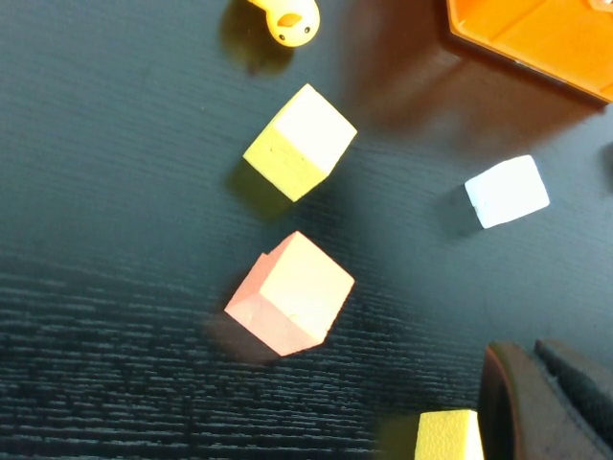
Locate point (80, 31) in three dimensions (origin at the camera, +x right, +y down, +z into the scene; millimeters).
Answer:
(-108, -101, 284)

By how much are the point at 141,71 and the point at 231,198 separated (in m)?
0.078

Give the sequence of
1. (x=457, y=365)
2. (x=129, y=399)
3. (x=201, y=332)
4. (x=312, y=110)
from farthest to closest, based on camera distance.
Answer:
1. (x=457, y=365)
2. (x=312, y=110)
3. (x=201, y=332)
4. (x=129, y=399)

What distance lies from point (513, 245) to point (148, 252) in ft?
0.832

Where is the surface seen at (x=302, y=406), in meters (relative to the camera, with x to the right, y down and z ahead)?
(-0.001, 0.081, 0.279)

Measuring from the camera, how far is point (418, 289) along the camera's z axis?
342 millimetres

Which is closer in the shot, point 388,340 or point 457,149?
point 388,340

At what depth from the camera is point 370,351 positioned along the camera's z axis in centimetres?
31.0

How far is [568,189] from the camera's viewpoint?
1.494 feet

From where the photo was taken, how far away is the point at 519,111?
0.456m

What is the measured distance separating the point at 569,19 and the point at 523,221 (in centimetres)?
14.8

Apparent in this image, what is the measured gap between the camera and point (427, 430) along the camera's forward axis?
0.303 meters

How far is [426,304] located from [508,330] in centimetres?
6.6

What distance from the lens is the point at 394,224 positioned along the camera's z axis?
13.75 inches

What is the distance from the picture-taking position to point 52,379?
8.98 inches

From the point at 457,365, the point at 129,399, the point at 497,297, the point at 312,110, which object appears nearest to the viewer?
the point at 129,399

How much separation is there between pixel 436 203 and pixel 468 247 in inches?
1.41

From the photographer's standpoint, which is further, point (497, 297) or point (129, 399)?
point (497, 297)

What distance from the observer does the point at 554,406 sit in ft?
0.279

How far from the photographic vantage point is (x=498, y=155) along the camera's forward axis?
0.424 meters

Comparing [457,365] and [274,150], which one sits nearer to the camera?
[274,150]

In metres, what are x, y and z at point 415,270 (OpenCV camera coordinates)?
(0.067, 0.019, 0.346)

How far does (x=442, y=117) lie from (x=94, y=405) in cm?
29.2
